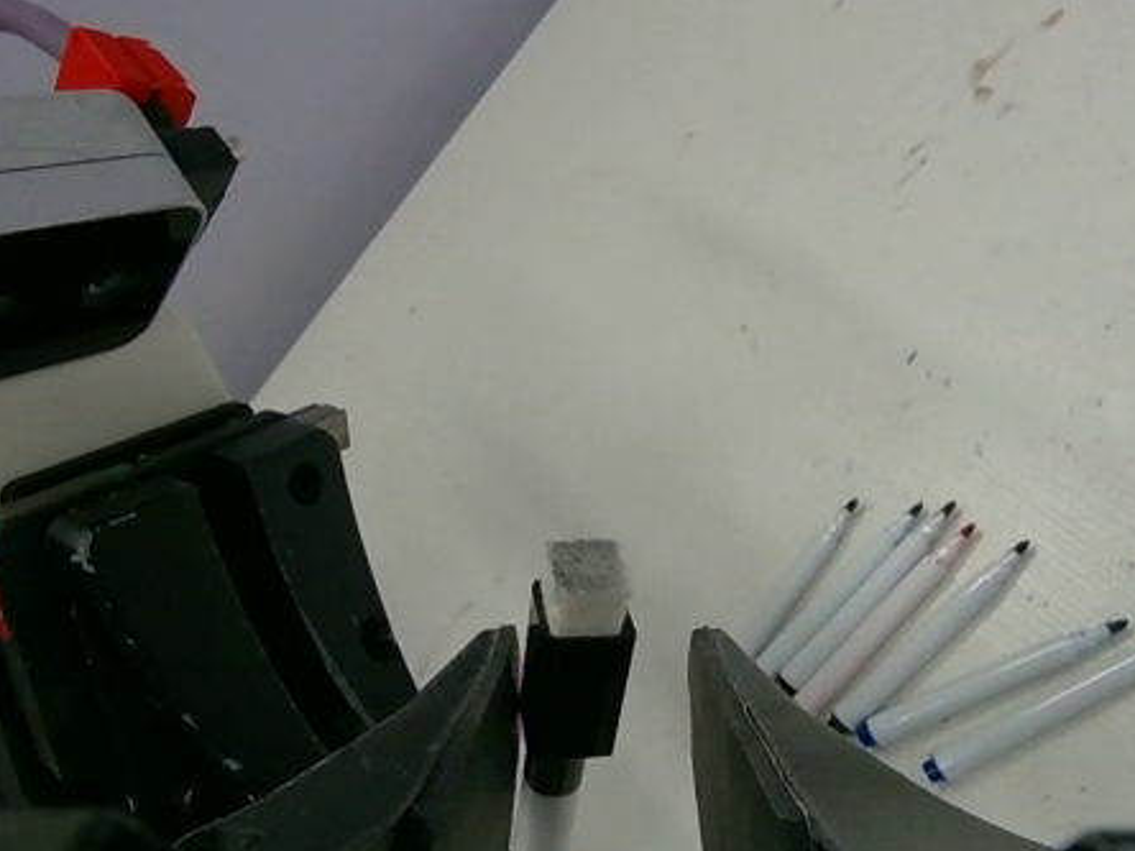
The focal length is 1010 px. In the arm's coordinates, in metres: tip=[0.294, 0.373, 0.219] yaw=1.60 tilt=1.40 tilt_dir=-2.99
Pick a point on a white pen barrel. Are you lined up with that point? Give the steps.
White pen barrel: at (1026, 724)
Where the gripper would land if lowered straight down: (994, 806)
Offset right in the image ≈ 0.015 m
Offset up in the image ≈ 0.022 m
Image right, in the arm's axes = (cos(yaw), sin(yaw)) = (cos(1.60), sin(1.60)) = (-0.029, 1.000)
Image up, in the arm's axes = (-sin(yaw), cos(yaw)) = (-1.000, -0.029)
Move = offset right × image right + offset up × image up = 0.015 × (-0.029, 1.000) + 0.022 × (-1.000, -0.029) = (-0.022, 0.014) m
Goal = tip + move = (0.294, 0.373) + (-0.022, 0.014) = (0.272, 0.387) m
Length of the move = √((-0.022)² + 0.014²) = 0.026 m
Lined up (within 0.02 m)? 0.026 ≥ 0.02, so no
